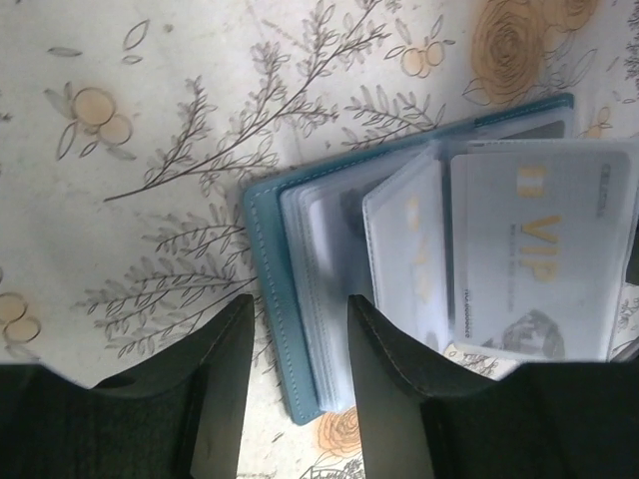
(1) How far apart are the surface at column 460, row 70 and the surface at column 323, row 438 in real space, point to point?
Solution: 16.5 cm
(2) I need to know if the surface at column 482, row 351 is closer than 10 cm to the camera. Return a boolean.
Solution: false
(3) How much distance separates the camera from the surface at column 469, row 340?
Solution: 18.9 cm
(4) how far between the surface at column 471, row 252 and the surface at column 469, row 340
Solution: 4.5 cm
(5) distance camera the surface at column 62, row 144
Solution: 11.1 cm
